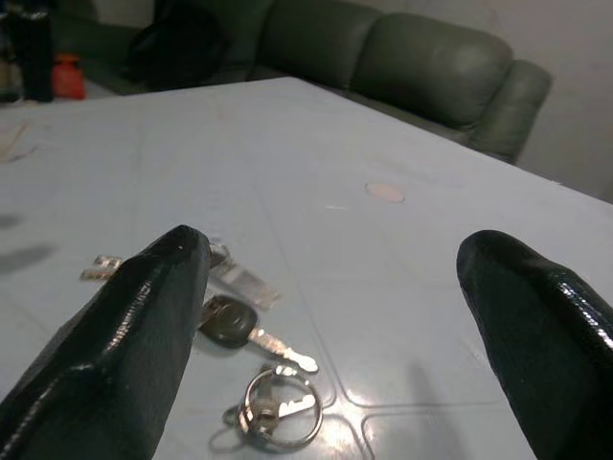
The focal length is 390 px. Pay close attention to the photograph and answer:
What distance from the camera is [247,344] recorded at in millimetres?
224

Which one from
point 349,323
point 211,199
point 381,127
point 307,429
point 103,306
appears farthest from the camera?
point 381,127

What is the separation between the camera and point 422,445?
0.648ft

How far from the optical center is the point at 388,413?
0.209 m

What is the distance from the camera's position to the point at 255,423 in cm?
18.6

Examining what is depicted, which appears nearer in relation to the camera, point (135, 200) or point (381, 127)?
point (135, 200)

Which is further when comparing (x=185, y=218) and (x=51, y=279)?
(x=185, y=218)

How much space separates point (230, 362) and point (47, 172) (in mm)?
245

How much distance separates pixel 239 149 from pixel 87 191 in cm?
19.3

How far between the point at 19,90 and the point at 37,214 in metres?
1.090

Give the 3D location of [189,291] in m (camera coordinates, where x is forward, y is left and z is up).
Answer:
(0.084, 0.025, -0.015)

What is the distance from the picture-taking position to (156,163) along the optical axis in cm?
39.0

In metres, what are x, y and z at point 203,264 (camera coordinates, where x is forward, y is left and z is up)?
(0.096, 0.025, -0.010)

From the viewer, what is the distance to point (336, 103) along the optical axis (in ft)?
2.826

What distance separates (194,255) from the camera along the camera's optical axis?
8.9cm

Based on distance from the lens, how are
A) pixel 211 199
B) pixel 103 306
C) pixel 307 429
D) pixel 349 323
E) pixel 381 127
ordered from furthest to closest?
pixel 381 127, pixel 211 199, pixel 349 323, pixel 307 429, pixel 103 306

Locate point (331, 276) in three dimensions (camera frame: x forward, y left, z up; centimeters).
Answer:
(30.0, -2.0, -4.2)

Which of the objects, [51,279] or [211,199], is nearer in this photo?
[51,279]

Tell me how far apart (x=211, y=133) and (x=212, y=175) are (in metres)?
0.120

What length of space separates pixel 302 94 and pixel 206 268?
806mm

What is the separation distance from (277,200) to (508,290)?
1.034ft

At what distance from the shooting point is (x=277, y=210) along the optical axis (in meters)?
0.368

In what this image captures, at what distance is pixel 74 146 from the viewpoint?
1.241ft
